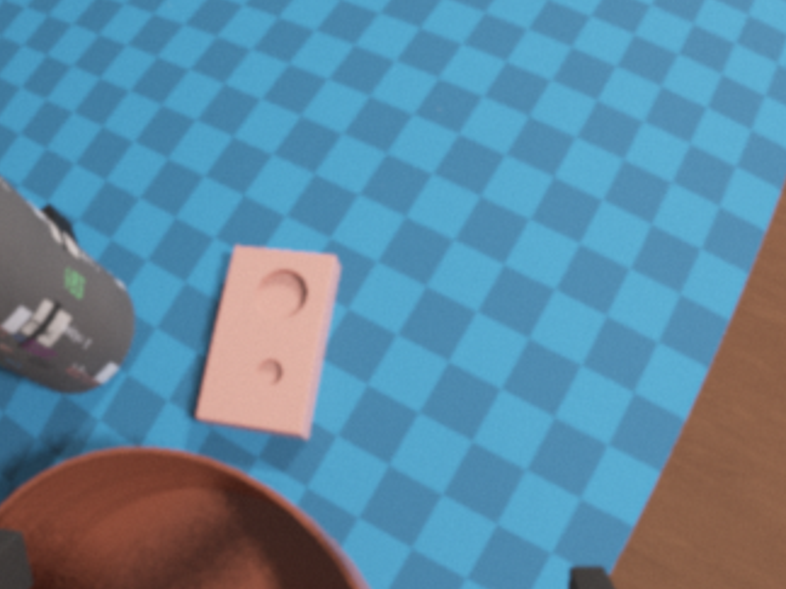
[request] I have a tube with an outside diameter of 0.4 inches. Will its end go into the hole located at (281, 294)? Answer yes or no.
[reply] yes
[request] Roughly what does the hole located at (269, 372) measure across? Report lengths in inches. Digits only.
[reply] 0.4
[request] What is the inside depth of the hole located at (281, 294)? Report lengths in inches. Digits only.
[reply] 0.2
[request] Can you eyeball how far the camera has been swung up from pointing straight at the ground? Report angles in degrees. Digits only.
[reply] 22
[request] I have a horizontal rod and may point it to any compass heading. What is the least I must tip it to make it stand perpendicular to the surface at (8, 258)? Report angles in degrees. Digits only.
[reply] 0
